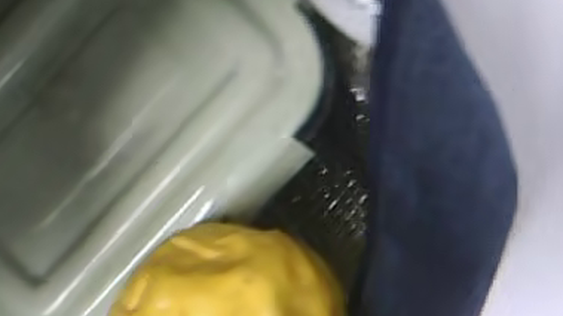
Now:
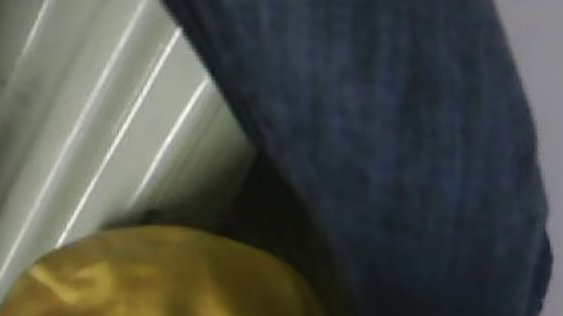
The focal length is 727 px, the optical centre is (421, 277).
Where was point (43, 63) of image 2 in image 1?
[164, 115]
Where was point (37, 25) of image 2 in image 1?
[162, 90]
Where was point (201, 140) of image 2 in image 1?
[275, 176]
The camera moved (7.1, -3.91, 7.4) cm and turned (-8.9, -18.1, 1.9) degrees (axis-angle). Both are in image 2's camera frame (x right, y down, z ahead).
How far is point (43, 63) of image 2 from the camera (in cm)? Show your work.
In image 1: (164, 115)
Lens distortion: small
With the camera's turn undone = (164, 115) rotated by (8.9, 18.1, -1.9) degrees = (391, 9)
Parallax in x = 391 - 43 = 348 px
Pixels from centre = 391 - 421 = -30 px
Depth = (focal length × move right - pixels from centre × move ahead) / parallax = (727 × 7.1 - (-30) × 7.4) / 348 = (5161.7 - (-222)) / 348 = 5383.7 / 348 = 15.5 cm
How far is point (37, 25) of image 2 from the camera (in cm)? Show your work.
In image 1: (162, 90)
Lens distortion: small
With the camera's turn undone = (162, 90) rotated by (8.9, 18.1, -1.9) degrees = (388, -16)
Parallax in x = 388 - 37 = 351 px
Pixels from centre = 388 - 421 = -33 px
Depth = (focal length × move right - pixels from centre × move ahead) / parallax = (727 × 7.1 - (-33) × 7.4) / 351 = (5161.7 - (-244.2)) / 351 = 5405.9 / 351 = 15.4 cm
